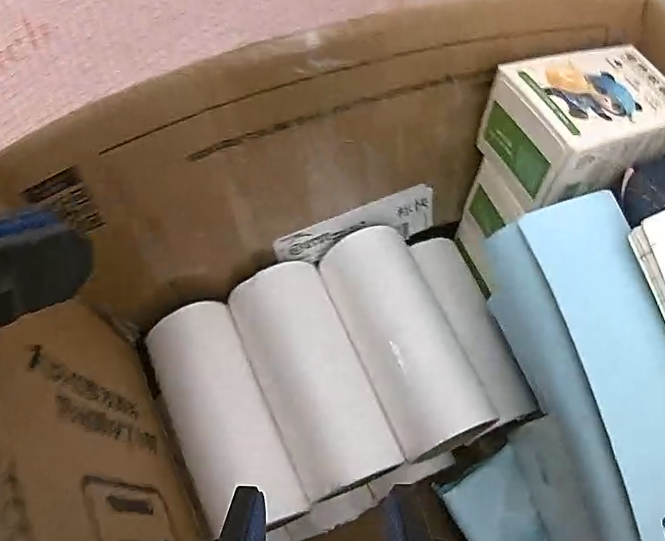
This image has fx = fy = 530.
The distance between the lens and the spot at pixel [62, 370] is 0.151 metres.
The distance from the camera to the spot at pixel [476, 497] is 0.205 metres.
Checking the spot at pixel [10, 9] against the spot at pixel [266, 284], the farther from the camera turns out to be the spot at pixel [10, 9].
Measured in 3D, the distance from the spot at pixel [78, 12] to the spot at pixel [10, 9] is 0.048 metres.
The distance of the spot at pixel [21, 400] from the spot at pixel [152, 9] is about 0.282 metres.
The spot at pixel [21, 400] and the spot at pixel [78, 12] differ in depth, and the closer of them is the spot at pixel [21, 400].
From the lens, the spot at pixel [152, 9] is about 0.308 metres away.
